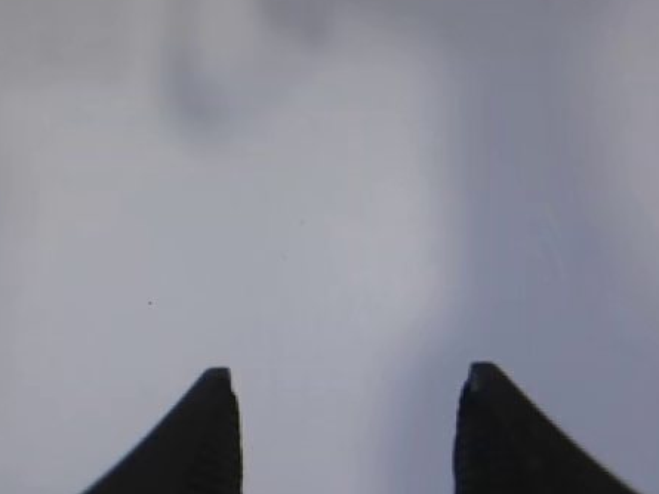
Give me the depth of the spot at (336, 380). 284 millimeters
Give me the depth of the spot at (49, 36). 250 millimeters
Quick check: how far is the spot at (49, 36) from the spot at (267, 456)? 179 millimeters
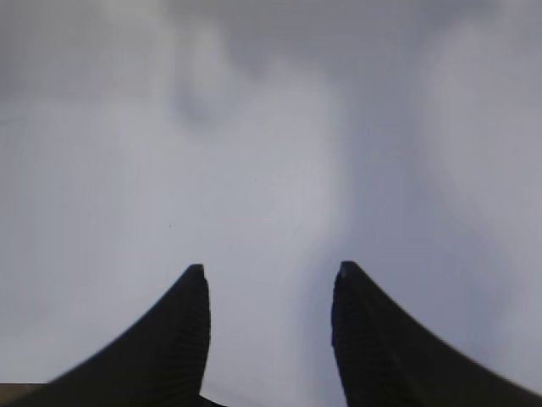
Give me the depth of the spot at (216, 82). 246 millimeters
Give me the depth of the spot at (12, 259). 301 millimeters
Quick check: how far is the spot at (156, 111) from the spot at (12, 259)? 159 millimeters
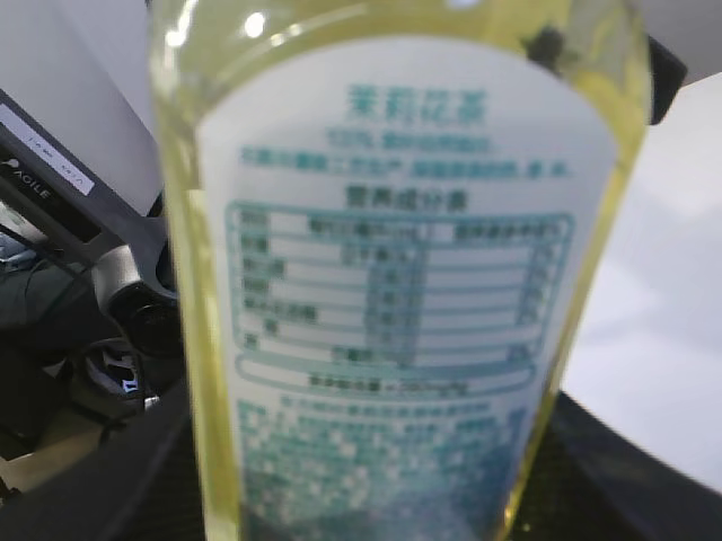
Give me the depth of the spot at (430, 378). 65 millimeters
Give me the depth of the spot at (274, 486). 76 millimeters
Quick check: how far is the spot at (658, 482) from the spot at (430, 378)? 34 millimeters
